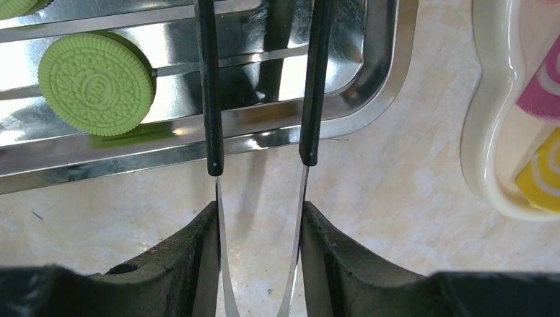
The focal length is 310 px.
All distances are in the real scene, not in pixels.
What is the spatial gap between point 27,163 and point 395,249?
0.235 m

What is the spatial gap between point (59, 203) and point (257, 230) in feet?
0.370

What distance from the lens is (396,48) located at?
5.77 inches

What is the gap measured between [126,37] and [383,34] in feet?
0.376

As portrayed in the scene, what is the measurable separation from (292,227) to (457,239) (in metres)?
0.138

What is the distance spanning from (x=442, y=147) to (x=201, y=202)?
15.1 cm

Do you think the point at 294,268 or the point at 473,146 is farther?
the point at 294,268

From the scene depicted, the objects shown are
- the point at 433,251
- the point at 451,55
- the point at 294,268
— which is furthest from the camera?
the point at 433,251

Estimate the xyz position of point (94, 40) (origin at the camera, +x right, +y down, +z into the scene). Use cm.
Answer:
(-7.3, -4.6, 12.0)

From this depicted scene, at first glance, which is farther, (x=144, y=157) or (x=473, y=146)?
(x=473, y=146)

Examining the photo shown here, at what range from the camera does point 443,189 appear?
0.704 ft

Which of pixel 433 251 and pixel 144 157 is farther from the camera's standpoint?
pixel 433 251

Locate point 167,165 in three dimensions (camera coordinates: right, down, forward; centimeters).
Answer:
(-5.5, 0.4, 15.2)

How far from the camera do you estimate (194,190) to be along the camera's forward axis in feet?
0.576

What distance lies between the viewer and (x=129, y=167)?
14.9 cm

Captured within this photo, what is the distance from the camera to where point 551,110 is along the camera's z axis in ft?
0.545

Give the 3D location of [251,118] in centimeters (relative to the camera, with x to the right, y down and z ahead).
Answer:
(-1.4, -2.0, 15.7)

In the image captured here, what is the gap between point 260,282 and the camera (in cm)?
22.5

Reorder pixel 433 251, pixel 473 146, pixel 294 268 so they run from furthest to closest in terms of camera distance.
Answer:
pixel 433 251 > pixel 294 268 > pixel 473 146

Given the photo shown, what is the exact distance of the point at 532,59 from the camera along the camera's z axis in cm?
17.3

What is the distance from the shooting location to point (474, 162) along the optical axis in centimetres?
19.3

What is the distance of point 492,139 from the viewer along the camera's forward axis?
0.589 feet

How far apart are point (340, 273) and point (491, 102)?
0.510 ft
